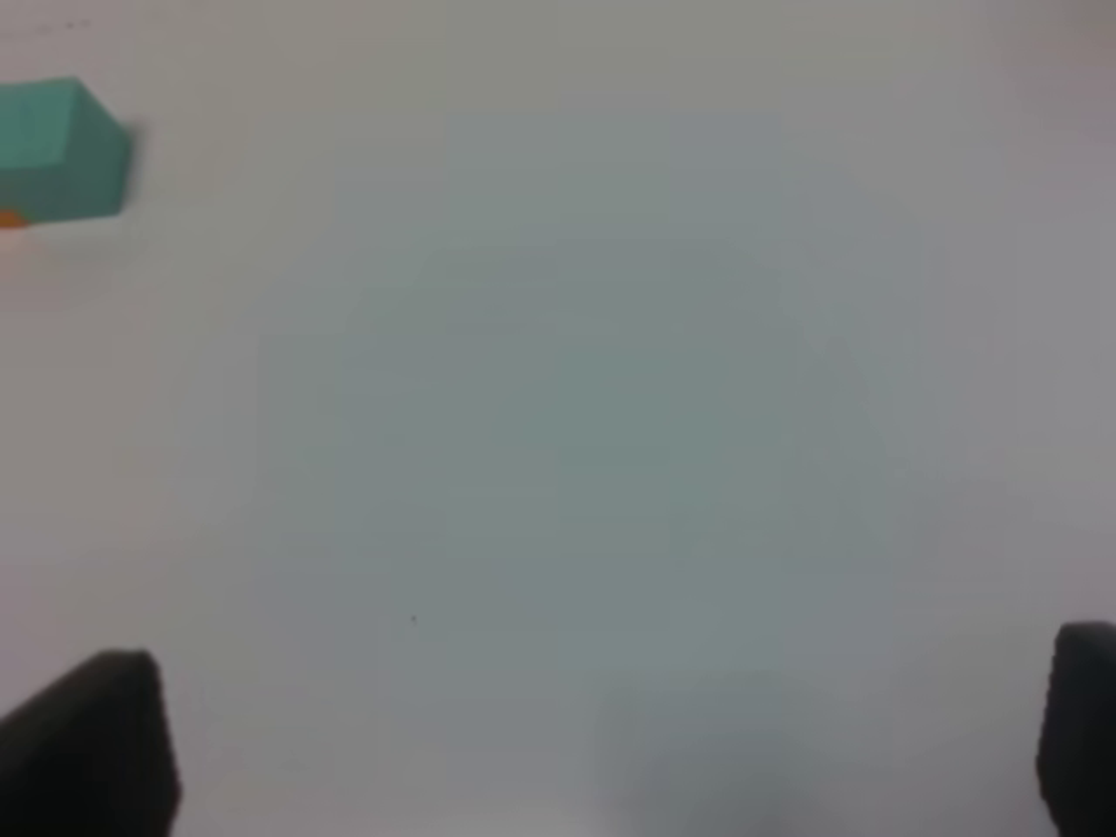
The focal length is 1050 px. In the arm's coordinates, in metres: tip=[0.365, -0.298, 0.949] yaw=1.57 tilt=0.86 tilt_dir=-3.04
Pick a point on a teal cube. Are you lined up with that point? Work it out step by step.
Teal cube: at (63, 147)
Going straight down, the gripper lands: below the image
Error right in the image ≈ -0.223 m
Error up in the image ≈ 0.265 m
Image right, in the arm's axes = (cos(yaw), sin(yaw)) = (cos(1.57), sin(1.57)) = (0.001, 1.000)
Image up, in the arm's axes = (-sin(yaw), cos(yaw)) = (-1.000, 0.001)
Move = error right * image right + error up * image up = -0.223 * (0.001, 1.000) + 0.265 * (-1.000, 0.001) = (-0.265, -0.223) m
Goal = tip + move = (0.365, -0.298) + (-0.265, -0.223) = (0.100, -0.521) m
Distance to move = sqrt((-0.265)^2 + (-0.223)^2) = 0.346 m
Lined up (within 0.02 m)? 0.346 >= 0.02, so no
